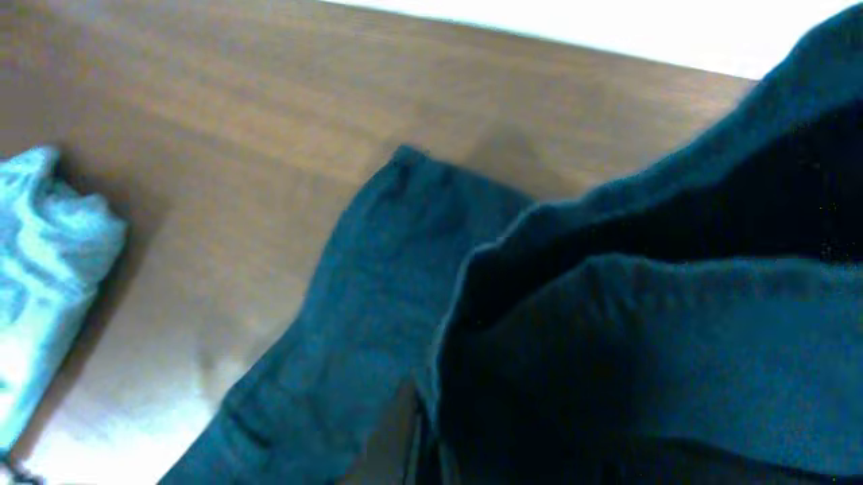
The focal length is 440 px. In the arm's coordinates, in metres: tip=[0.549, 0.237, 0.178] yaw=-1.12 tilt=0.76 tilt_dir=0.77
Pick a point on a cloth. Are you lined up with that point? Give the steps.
Cloth: pixel (61, 229)
Going straight down, the gripper lands at: (513, 380)
Offset right in the image ≈ -0.356 m
Offset up in the image ≈ 0.112 m
Image right, in the arm's axes = (cos(yaw), sin(yaw)) = (cos(-1.12), sin(-1.12)) = (0.436, -0.900)
Image up, in the arm's axes = (-sin(yaw), cos(yaw)) = (0.900, 0.436)
Move = offset right * image right + offset up * image up = -0.356 * (0.436, -0.900) + 0.112 * (0.900, 0.436) = (-0.054, 0.369) m
New position = tip + move = (0.549, 0.237) + (-0.054, 0.369) = (0.495, 0.606) m
Distance to move = sqrt((-0.054)^2 + 0.369^2) = 0.373 m
Lined up (within 0.02 m)? 0.373 >= 0.02, so no
